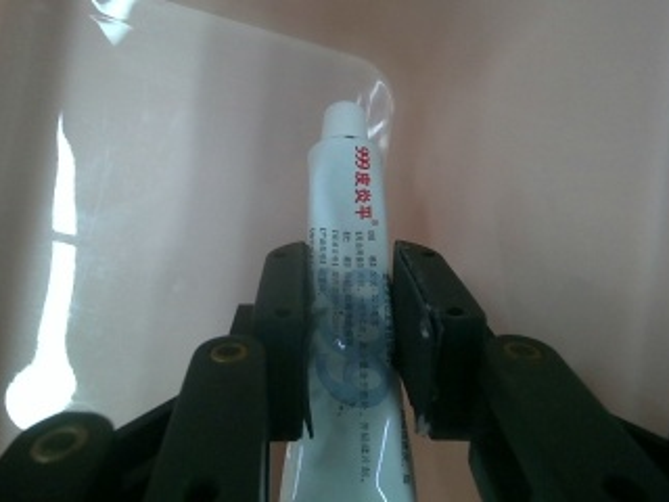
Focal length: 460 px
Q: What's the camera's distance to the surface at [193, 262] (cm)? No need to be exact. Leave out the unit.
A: 16
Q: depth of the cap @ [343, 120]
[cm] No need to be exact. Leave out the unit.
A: 11
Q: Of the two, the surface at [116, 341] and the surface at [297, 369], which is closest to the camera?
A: surface at [297, 369]
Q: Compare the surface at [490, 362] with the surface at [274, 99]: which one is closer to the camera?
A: surface at [490, 362]
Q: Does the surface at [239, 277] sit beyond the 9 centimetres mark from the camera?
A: Yes.
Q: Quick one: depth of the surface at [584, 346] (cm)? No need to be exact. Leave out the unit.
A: 8
